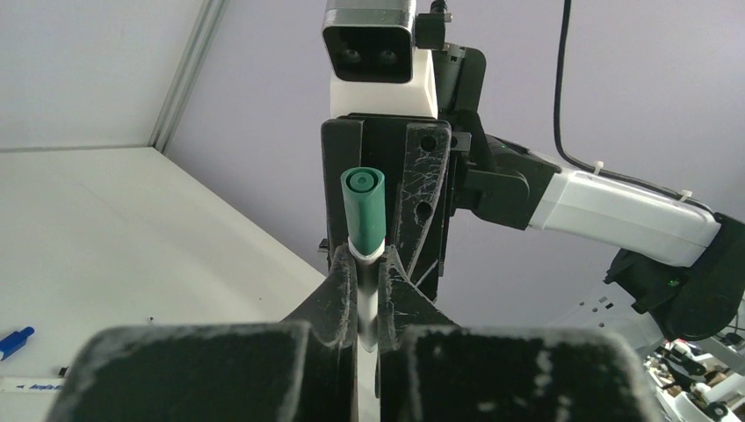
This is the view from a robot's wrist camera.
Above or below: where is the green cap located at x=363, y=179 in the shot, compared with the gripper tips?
The green cap located at x=363, y=179 appears above the gripper tips in the shot.
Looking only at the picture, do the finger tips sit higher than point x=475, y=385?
Yes.
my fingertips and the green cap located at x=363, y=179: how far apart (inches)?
Distance from the claw tips to the green cap is estimated at 1.8 inches.
